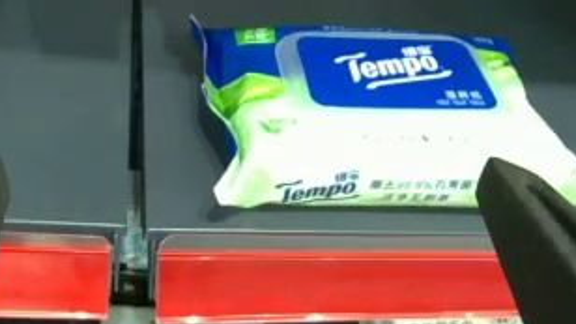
<question>I need to know which is nearer the camera, the spot at pixel (146, 251) or the spot at pixel (477, 27).</question>
<answer>the spot at pixel (146, 251)</answer>
<question>How far does the camera sit from the spot at pixel (324, 220)? In centimeters, please.</question>
<answer>31.1 cm</answer>
<question>Is the spot at pixel (290, 111) less than 55 cm out from the lens? (yes/no)</question>
<answer>yes</answer>
<question>What's the distance to the spot at pixel (331, 137) from the camera position? In centimeters, please.</question>
<answer>29.3 cm</answer>
<question>Work out how far the spot at pixel (333, 6) is from the camera's viewpoint. In centimeters, please.</question>
<answer>46.5 cm</answer>
